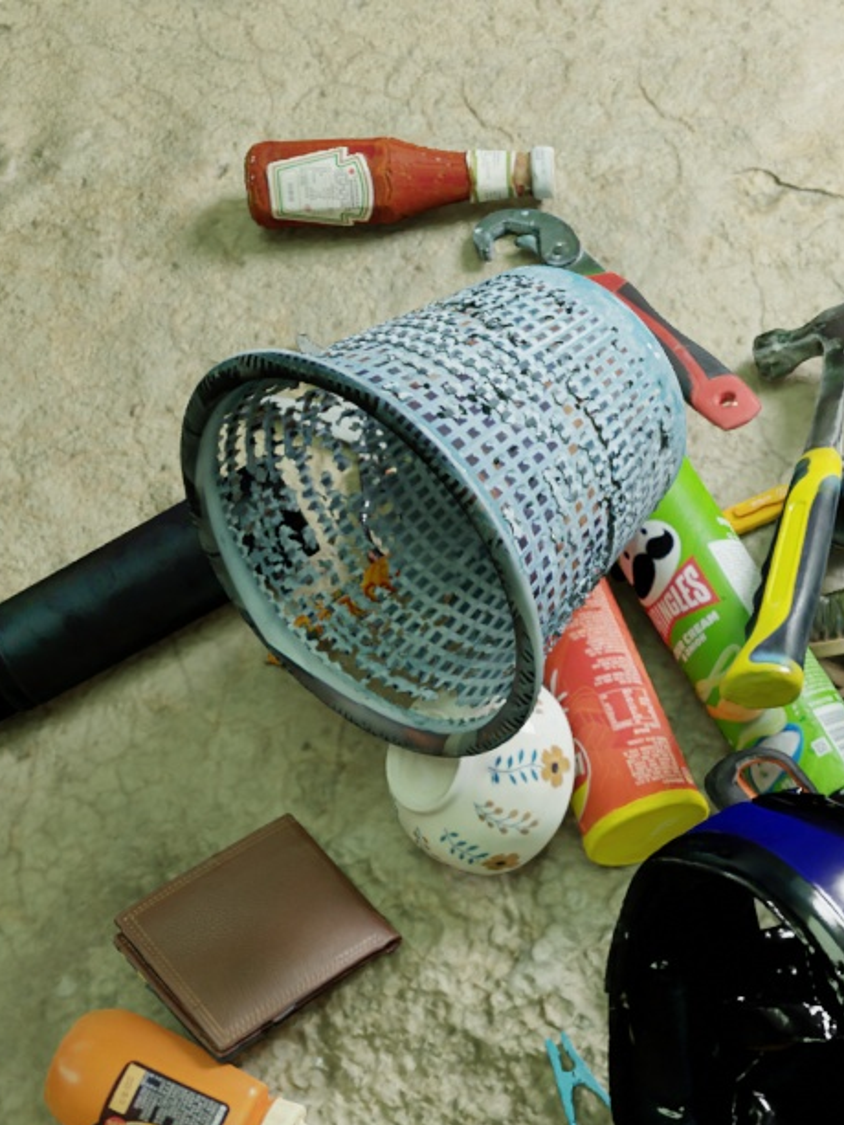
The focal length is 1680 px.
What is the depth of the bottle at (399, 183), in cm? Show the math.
Edges: (245, 185), (553, 175)
Actual size ~ 20.7 cm
Size in pixels = sqrt((553 - 245)**2 + (185 - 175)**2) = 308 px
Distance from the camera = focal length * actual size / size in pixels = 1680 * 20.7 / 308 = 112.9 cm
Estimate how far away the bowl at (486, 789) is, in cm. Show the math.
Edges: (397, 818), (575, 747)
Actual size ~ 10.4 cm
Size in pixels = sqrt((575 - 397)**2 + (818 - 747)**2) = 192 px
Distance from the camera = focal length * actual size / size in pixels = 1680 * 10.4 / 192 = 91.0 cm
